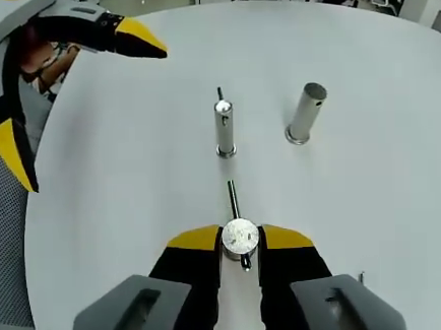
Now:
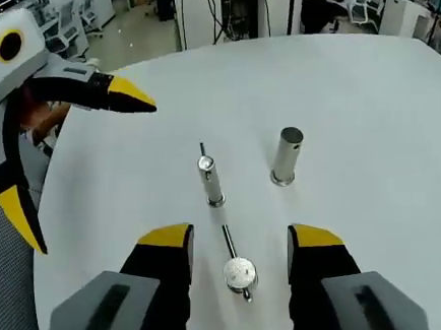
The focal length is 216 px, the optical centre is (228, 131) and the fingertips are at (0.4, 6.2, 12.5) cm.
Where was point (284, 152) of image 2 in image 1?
[304, 108]
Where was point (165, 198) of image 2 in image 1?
[171, 145]
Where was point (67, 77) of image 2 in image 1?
[75, 16]
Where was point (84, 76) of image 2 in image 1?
[93, 16]
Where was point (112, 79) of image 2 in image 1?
[122, 20]
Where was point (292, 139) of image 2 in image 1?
[315, 95]
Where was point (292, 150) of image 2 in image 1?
[313, 107]
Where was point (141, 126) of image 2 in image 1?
[152, 72]
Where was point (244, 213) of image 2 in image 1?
[254, 169]
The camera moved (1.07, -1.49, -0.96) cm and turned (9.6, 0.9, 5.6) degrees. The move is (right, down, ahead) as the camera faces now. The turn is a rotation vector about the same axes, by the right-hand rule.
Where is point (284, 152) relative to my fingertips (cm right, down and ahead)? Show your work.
Match in image 1: (304, 108)
Lens distortion: too large to triangulate
Depth by eye: about 18.2 cm
Right of the camera: about 4.9 cm
Down from the camera: about 1.8 cm
From the fingertips = (right, down, depth) - fingertips = (4.9, 1.8, 18.2) - (0.4, 6.2, 12.5) = (4.5, -4.4, 5.7) cm
Between the fingers? no
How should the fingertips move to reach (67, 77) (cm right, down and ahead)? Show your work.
Match in image 1: (75, 16)
Lens distortion: too large to triangulate
Depth by eye: about 14.9 cm
Right of the camera: about -14.4 cm
Down from the camera: about -4.9 cm
From the fingertips = (right, down, depth) - fingertips = (-14.4, -4.9, 14.9) - (0.4, 6.2, 12.5) = (-14.8, -11.1, 2.4) cm
Between the fingers? no
